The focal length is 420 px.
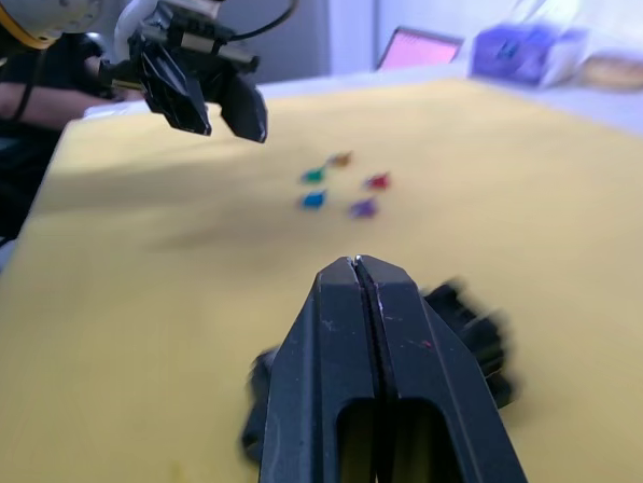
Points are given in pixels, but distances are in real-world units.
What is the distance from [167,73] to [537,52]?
55.1 centimetres

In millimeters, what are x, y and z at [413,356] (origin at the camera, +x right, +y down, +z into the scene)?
(13, 17, 63)

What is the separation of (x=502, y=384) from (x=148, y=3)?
0.269 metres

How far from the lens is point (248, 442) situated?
14.8 centimetres

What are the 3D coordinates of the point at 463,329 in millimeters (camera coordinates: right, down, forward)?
(51, 32, 155)

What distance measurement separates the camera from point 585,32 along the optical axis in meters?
0.614

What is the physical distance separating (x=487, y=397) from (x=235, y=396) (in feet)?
0.418

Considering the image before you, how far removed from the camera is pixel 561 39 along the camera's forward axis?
22.63 inches

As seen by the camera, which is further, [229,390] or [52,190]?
[52,190]

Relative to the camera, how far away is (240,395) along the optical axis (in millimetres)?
168

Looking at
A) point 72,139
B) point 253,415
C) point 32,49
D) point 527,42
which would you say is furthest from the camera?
point 527,42

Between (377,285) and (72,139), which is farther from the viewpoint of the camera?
(72,139)

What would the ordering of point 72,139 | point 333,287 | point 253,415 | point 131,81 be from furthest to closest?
point 72,139
point 131,81
point 253,415
point 333,287

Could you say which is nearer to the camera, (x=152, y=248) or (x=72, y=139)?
(x=152, y=248)

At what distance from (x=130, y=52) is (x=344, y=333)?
23.9 centimetres

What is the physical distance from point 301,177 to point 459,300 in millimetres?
198

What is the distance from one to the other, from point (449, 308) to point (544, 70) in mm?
560

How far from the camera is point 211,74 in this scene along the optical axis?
254mm

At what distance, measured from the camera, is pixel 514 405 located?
0.523 feet

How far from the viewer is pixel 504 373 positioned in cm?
15.9

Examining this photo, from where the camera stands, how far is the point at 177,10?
0.234 meters

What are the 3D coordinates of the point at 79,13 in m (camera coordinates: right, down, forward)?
(-0.158, -0.149, 0.270)

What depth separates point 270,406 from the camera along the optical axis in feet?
0.198
